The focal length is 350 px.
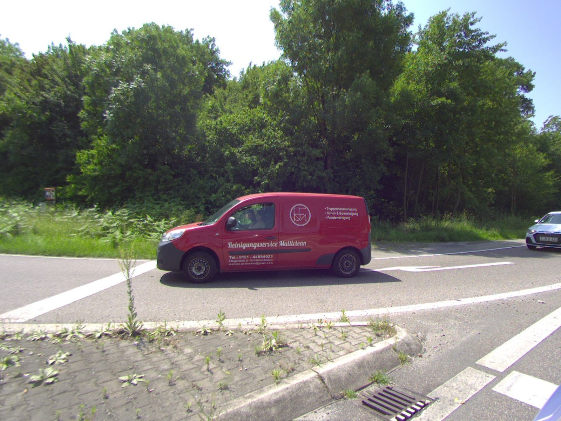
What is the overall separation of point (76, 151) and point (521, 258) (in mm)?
21275

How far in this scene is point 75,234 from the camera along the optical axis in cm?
1178

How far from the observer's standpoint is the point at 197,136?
20016 millimetres

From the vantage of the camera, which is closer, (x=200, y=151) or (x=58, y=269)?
(x=58, y=269)

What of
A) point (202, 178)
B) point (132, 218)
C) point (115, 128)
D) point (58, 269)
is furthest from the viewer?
point (202, 178)

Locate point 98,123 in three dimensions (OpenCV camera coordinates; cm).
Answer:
(-850, -392, 1668)

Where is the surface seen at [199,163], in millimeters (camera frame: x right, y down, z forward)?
(-4408, -2489, 19339)

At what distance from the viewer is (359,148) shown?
54.8ft

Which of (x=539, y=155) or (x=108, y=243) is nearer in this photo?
(x=108, y=243)

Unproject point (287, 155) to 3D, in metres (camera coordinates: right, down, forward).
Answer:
(0.35, -2.40, 15.85)

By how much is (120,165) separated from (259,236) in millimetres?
12215

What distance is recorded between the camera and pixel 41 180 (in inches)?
863

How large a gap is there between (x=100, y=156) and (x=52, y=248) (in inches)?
335

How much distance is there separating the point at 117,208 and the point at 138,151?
8.24 feet

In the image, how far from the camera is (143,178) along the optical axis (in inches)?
607

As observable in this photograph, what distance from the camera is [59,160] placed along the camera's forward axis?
68.7 feet

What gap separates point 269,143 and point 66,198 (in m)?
12.1

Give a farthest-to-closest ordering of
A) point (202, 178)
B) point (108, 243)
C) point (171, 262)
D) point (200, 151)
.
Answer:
point (200, 151)
point (202, 178)
point (108, 243)
point (171, 262)

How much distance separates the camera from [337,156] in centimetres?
1779

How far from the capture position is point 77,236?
11.2 m

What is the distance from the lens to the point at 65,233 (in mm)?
12846

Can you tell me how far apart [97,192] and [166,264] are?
11696mm

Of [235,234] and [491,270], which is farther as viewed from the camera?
[491,270]
